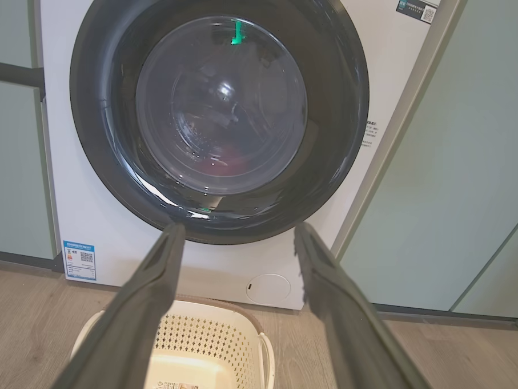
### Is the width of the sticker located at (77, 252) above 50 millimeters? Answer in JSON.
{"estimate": true}

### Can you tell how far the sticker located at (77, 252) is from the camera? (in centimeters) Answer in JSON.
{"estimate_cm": 63.5}

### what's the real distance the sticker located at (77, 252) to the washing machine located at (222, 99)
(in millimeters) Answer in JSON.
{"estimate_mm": 476}

